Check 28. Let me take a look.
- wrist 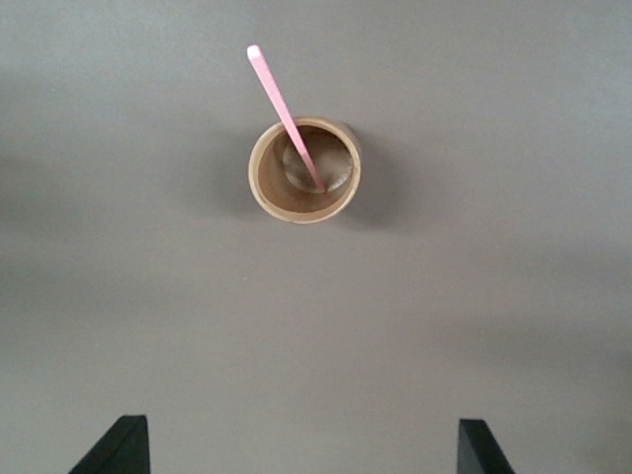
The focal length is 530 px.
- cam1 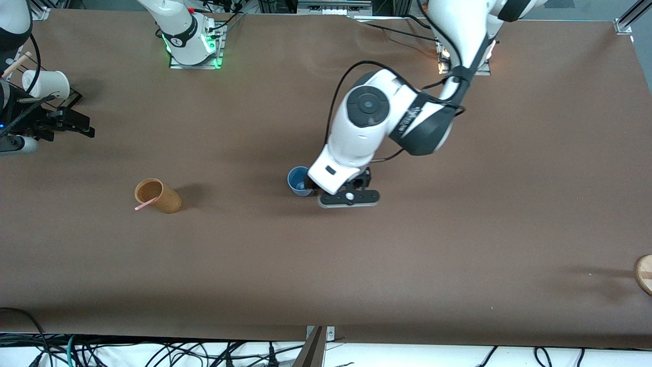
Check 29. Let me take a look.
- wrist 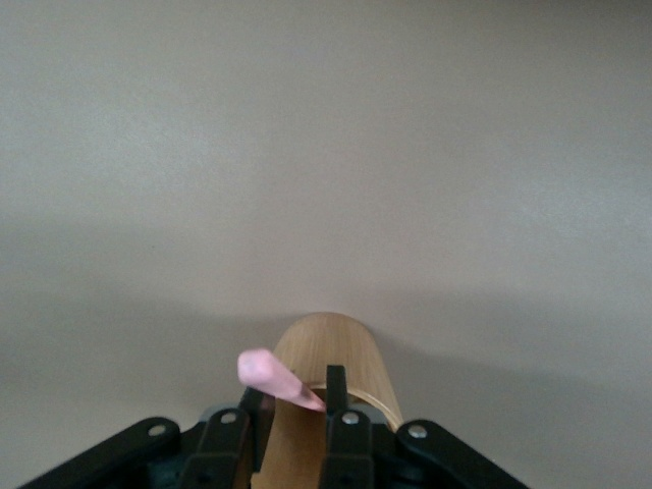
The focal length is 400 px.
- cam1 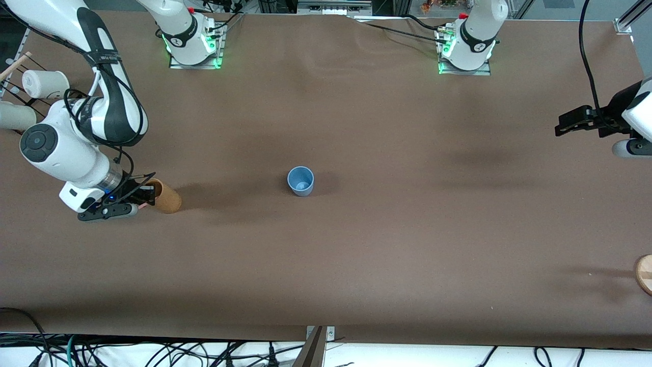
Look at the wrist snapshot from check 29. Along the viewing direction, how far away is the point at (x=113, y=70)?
That's 285 mm.
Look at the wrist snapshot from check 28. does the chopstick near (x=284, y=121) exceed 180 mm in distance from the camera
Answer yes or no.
yes
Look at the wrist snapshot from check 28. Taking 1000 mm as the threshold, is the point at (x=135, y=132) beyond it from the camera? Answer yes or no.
no
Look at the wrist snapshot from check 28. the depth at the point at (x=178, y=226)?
Roughly 545 mm.
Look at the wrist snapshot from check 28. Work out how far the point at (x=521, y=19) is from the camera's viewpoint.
It's roughly 463 mm from the lens.
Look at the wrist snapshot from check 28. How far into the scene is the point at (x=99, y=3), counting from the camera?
About 502 mm from the camera.
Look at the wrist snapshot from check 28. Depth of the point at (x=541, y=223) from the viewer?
503 mm, roughly.
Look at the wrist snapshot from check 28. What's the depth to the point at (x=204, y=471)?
That's 611 mm.
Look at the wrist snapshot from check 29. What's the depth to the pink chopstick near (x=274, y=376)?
Depth: 100 mm.
